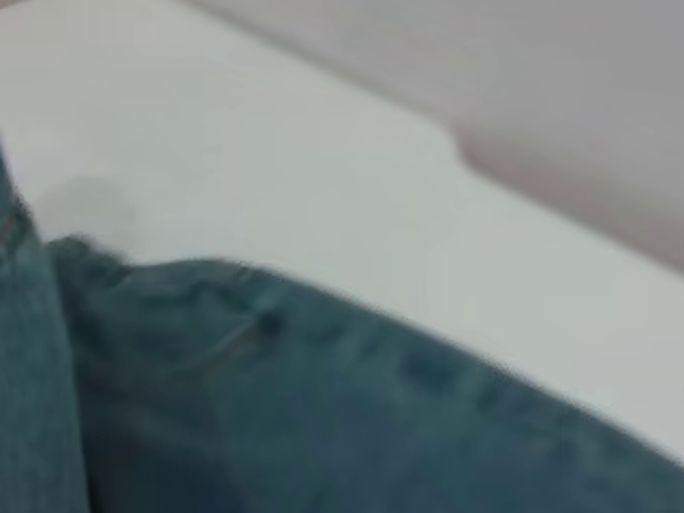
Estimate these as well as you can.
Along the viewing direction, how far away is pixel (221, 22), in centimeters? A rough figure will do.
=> 87
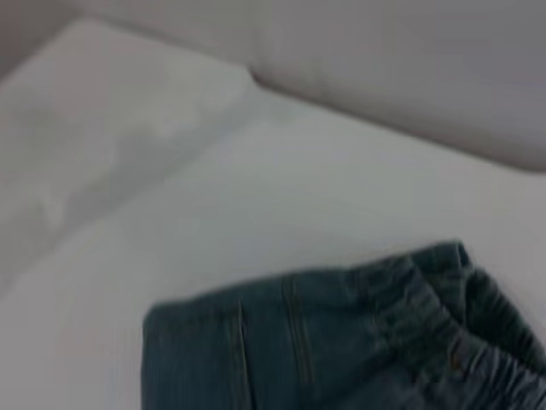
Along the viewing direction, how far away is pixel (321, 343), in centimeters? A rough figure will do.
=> 37
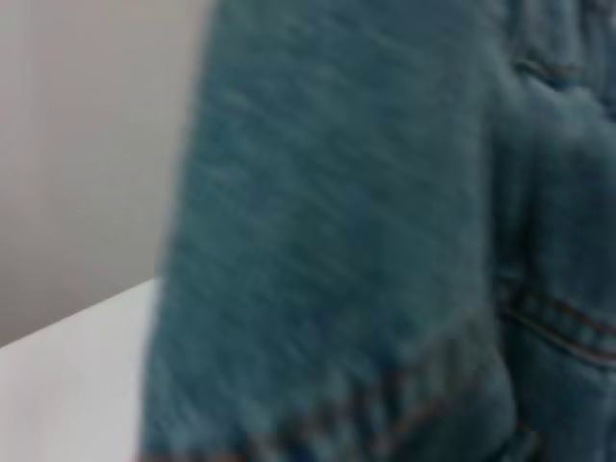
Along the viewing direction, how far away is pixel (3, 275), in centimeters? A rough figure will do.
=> 75
